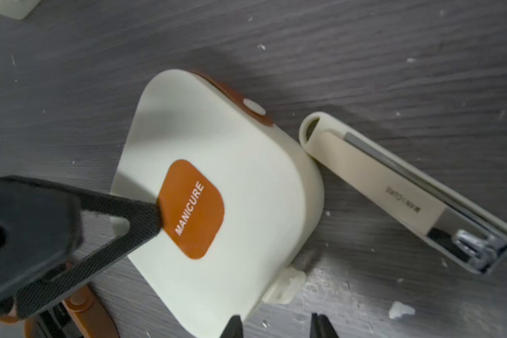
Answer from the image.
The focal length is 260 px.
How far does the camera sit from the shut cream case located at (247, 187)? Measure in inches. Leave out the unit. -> 4.2
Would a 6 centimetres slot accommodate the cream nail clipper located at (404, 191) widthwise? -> yep
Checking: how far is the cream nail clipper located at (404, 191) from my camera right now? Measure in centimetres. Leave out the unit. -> 9.6
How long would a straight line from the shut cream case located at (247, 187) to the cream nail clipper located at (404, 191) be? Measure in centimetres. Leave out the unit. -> 6.2
